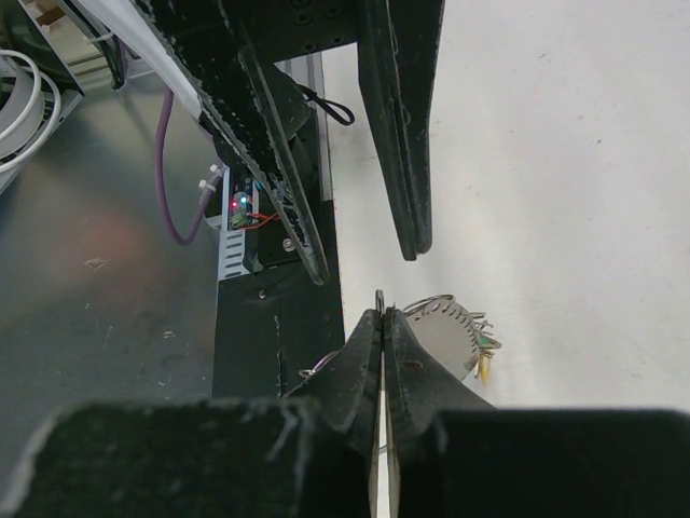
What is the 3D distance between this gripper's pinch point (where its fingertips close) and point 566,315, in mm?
283

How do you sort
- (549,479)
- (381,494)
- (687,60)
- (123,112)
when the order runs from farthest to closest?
(123,112)
(687,60)
(381,494)
(549,479)

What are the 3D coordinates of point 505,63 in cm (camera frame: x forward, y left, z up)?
(51.1, -18.1, 22.1)

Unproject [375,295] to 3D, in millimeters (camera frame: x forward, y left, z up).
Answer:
(416, -29, -32)

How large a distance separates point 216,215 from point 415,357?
0.460 m

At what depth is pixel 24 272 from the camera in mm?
571

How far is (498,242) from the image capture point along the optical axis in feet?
1.371

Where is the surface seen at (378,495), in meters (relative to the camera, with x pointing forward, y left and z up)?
(0.074, -0.006, -0.038)

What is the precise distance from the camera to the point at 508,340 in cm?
37.6

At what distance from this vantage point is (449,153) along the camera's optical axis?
47.8 cm

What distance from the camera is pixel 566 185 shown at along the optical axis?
424 millimetres

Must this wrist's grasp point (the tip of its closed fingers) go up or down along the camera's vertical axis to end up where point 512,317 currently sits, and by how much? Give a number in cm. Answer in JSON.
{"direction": "down", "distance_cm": 3.1}

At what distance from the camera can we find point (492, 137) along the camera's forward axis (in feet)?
1.547

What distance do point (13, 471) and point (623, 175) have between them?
63.0 centimetres

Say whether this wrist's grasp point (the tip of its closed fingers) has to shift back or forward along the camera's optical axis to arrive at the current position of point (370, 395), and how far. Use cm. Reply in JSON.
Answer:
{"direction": "back", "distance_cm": 6.6}

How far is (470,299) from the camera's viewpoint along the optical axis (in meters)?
0.401

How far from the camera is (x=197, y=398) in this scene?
1.428 ft

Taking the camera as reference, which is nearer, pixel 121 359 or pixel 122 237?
pixel 121 359

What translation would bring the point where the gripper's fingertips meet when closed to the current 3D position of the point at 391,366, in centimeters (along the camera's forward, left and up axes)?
(-5.2, 0.3, -0.3)

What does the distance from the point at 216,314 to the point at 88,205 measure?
251mm

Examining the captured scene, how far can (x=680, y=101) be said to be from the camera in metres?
0.427

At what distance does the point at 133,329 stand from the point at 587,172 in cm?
47.5

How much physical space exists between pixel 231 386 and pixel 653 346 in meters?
0.358

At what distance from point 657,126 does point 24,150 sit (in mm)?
737

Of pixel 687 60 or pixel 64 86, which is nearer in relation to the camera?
pixel 687 60

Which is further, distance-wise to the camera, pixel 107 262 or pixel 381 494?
pixel 107 262

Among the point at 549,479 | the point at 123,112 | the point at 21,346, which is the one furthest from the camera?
the point at 123,112
